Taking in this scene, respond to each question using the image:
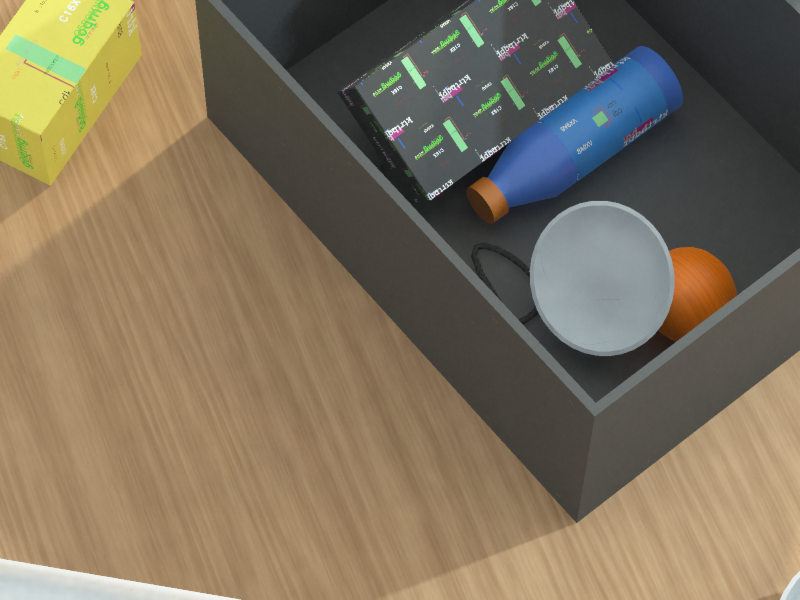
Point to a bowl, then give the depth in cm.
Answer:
[602,278], 188.4 cm

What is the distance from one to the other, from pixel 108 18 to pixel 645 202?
394 millimetres

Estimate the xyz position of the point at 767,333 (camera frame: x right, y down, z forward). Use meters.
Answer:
(0.239, 0.022, 1.824)

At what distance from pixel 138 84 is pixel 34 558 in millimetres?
366

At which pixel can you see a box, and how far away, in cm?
[472, 87], 191.6 cm

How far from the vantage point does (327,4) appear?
1972mm

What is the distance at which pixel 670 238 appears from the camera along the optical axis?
194.5 cm

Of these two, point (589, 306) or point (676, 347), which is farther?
point (589, 306)

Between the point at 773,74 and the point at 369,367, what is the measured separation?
1.116 ft

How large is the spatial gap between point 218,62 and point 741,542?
0.47 metres

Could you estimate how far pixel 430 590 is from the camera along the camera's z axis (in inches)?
72.03

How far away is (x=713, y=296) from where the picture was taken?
185.9cm

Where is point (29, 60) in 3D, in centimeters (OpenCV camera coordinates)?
(-25.4, -16.4, 192.6)

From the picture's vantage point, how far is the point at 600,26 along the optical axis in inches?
79.64

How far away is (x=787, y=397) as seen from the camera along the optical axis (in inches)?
74.58

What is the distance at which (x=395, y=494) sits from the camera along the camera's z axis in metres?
1.86

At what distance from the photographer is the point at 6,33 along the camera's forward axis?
1936 millimetres

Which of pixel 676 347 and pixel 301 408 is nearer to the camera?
pixel 676 347
